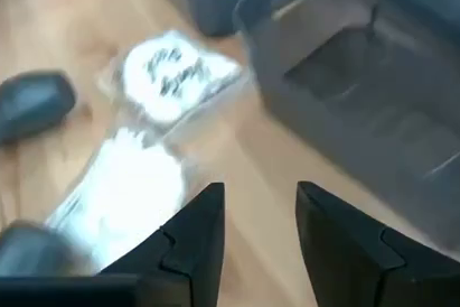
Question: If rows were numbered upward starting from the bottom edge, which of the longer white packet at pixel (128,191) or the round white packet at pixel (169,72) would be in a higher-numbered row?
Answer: the round white packet

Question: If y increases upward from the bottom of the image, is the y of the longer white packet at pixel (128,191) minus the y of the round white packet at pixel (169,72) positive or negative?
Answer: negative

